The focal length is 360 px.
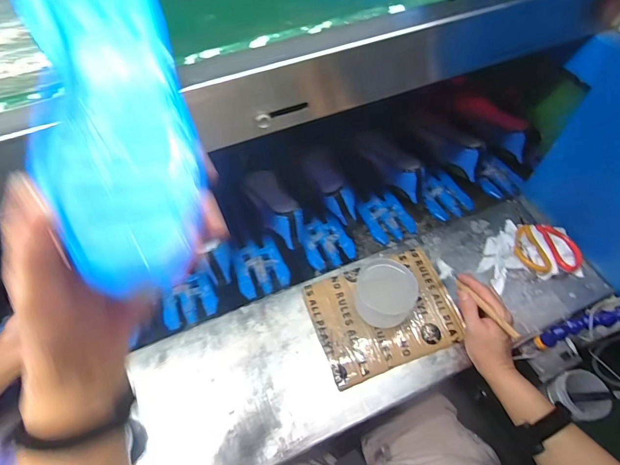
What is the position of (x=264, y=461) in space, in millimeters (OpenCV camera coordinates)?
(-62, 319, 505)

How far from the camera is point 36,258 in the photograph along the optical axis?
0.632ft

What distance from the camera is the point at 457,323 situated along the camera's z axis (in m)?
0.589

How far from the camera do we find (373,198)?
803mm

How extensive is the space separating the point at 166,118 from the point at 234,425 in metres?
0.454

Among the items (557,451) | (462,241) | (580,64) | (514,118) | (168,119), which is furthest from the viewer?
(514,118)

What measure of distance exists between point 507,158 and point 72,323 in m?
0.911

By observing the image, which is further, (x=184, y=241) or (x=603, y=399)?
(x=603, y=399)

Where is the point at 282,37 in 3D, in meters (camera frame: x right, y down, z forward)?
(-0.028, -0.202, 0.376)

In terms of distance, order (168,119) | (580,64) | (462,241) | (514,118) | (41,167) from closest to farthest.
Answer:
(41,167) → (168,119) → (580,64) → (462,241) → (514,118)

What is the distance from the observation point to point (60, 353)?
0.237 meters

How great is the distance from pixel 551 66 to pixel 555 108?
0.292ft

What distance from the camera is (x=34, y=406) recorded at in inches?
9.70

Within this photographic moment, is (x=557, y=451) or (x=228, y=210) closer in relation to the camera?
(x=557, y=451)

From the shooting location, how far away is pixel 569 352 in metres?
0.624

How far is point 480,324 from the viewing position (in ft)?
1.706

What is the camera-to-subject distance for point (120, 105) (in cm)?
23.4

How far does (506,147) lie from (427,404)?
60.6 centimetres

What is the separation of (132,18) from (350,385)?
51.1 cm

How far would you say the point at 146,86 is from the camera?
0.794ft

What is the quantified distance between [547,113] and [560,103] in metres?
0.045

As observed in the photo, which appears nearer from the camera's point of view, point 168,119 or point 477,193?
point 168,119

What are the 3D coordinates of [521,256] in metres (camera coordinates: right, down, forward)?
(0.383, 0.044, 0.644)
